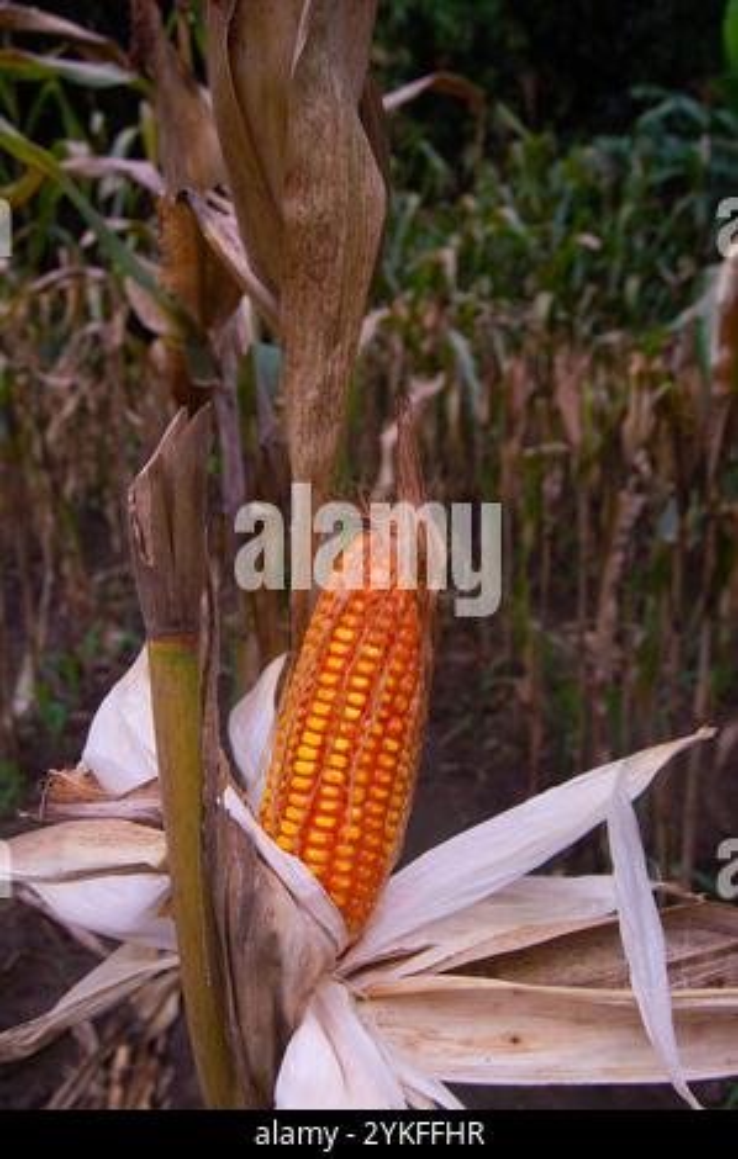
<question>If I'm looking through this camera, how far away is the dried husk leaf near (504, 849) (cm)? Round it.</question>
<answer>About 72 cm.</answer>
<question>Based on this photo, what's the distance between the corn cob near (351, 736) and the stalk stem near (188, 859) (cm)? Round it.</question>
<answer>About 9 cm.</answer>
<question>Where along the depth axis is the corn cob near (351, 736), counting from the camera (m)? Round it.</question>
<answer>About 0.70 m.</answer>
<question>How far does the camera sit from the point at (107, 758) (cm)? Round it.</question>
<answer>About 74 cm.</answer>
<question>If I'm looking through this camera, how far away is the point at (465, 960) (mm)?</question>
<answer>About 689 mm.</answer>
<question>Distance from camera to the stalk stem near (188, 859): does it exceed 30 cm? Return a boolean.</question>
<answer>True</answer>
